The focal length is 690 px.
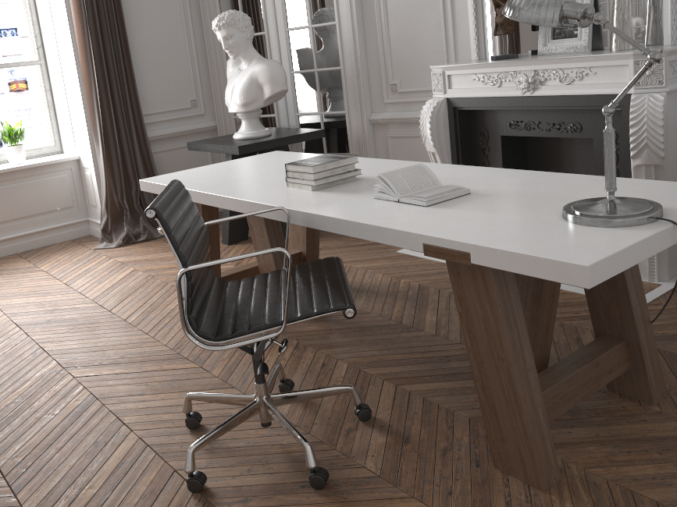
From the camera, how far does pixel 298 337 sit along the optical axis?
3.32 m

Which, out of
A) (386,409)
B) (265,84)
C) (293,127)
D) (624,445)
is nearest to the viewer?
(624,445)

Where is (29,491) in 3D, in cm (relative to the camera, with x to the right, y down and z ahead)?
(-102, 78, 233)

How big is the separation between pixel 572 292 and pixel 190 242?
2115 millimetres

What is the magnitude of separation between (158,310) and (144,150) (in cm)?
211

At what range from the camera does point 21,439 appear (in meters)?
2.66

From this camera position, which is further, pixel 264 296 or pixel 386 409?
pixel 386 409

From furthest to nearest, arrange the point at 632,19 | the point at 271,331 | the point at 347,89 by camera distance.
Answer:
the point at 347,89
the point at 632,19
the point at 271,331

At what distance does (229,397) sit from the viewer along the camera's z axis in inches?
98.2

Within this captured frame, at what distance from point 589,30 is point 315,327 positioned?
2.20m

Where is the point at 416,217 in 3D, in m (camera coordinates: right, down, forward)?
(0.25, -0.12, 2.25)

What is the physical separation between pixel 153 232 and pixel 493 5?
312cm

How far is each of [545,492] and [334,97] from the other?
12.1ft

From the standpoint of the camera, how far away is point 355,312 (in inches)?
82.9

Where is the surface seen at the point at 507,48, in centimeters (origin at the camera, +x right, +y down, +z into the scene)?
(106, -128, 425)

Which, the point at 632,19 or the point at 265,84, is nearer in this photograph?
the point at 632,19

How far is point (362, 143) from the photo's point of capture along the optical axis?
5137 millimetres

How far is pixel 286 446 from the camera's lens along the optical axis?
2.44 metres

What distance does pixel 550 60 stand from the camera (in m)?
3.60

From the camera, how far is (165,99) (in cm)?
570

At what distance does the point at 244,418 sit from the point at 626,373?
134cm

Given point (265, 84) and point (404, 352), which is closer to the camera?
point (404, 352)

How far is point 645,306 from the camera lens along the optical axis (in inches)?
96.8
